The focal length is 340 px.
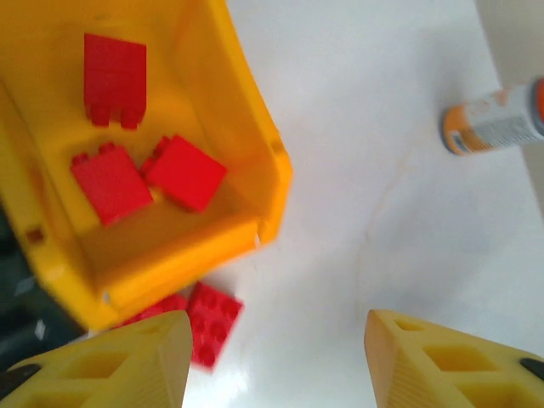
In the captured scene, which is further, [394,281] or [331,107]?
[394,281]

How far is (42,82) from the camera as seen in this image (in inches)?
7.61

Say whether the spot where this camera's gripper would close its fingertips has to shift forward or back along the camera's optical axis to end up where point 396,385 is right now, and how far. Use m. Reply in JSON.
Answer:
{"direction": "back", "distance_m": 0.022}

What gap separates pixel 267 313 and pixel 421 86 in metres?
0.27

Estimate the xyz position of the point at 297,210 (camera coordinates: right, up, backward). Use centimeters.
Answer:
(2.0, -0.5, -26.8)

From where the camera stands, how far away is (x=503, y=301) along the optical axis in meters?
0.38

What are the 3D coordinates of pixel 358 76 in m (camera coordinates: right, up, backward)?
(0.078, 0.116, -0.304)

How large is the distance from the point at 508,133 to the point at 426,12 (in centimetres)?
15.8

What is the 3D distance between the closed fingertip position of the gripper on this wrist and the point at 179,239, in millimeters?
129

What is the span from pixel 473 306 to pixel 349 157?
222 millimetres

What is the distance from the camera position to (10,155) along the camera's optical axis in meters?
0.13

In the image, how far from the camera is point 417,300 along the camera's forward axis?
32.2 cm

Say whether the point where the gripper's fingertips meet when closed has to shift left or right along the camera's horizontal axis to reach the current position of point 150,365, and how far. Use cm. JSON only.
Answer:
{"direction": "left", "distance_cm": 2.6}

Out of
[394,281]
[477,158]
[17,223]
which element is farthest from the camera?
[477,158]

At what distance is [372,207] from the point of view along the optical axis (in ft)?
0.99

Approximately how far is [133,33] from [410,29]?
10.60 inches

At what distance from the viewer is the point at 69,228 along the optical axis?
0.18 meters

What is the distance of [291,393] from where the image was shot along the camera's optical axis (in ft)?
0.84

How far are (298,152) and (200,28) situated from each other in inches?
4.78

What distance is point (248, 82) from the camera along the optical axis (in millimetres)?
174

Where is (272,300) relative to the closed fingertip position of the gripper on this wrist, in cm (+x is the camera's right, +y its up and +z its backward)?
(-0.2, -3.9, -16.1)

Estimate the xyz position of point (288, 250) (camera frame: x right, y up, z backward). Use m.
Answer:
(0.013, -0.037, -0.263)

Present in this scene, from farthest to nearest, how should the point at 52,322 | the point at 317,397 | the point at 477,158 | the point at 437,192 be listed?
the point at 477,158, the point at 437,192, the point at 317,397, the point at 52,322

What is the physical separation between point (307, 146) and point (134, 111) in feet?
0.45

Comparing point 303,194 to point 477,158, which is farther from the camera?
point 477,158

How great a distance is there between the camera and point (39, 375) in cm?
6.1

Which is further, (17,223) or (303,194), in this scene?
(303,194)
